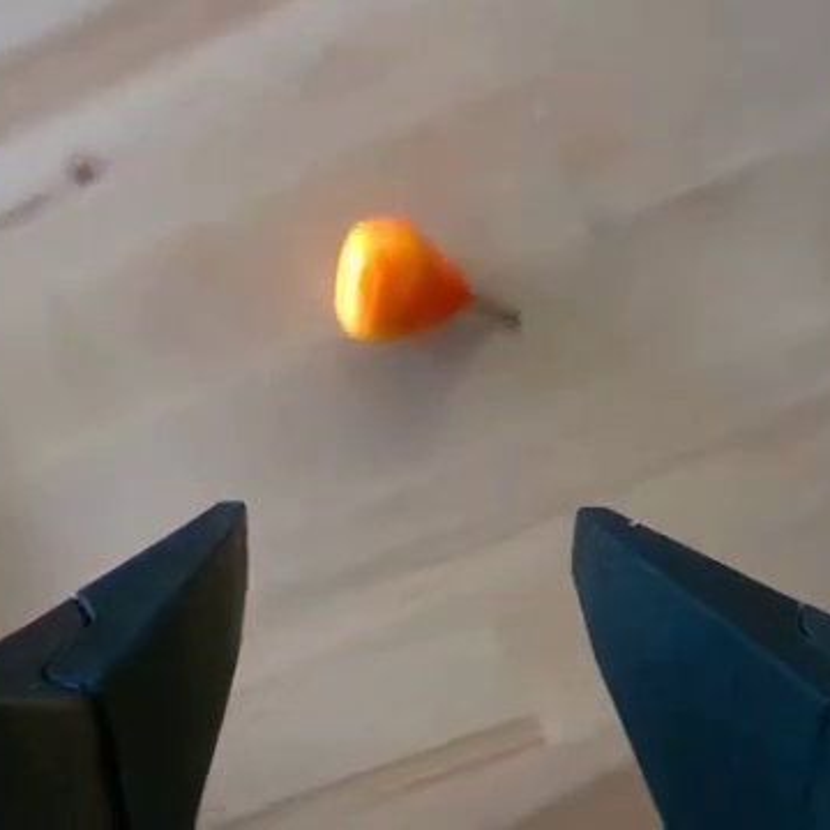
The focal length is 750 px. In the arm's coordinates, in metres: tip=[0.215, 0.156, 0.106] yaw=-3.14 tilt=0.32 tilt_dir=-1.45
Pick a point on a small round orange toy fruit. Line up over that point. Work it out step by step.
Small round orange toy fruit: at (406, 291)
Spot straight below the gripper: (392, 477)
Gap right in the image ≈ 0.002 m
Gap up in the image ≈ 0.048 m
Image right, in the arm's axes = (cos(yaw), sin(yaw)) = (cos(-3.14), sin(-3.14)) = (-1.000, -0.002)
Image up, in the arm's axes = (-sin(yaw), cos(yaw)) = (0.002, -1.000)
Move = gap right × image right + gap up × image up = 0.002 × (-1.000, -0.002) + 0.048 × (0.002, -1.000) = (-0.002, -0.048) m
Goal = tip + move = (0.215, 0.156) + (-0.002, -0.048) = (0.213, 0.108) m
Distance to move = √((-0.002)² + (-0.048)²) = 0.048 m
Already lined up (within 0.02 m)? 0.048 ≥ 0.02, so no
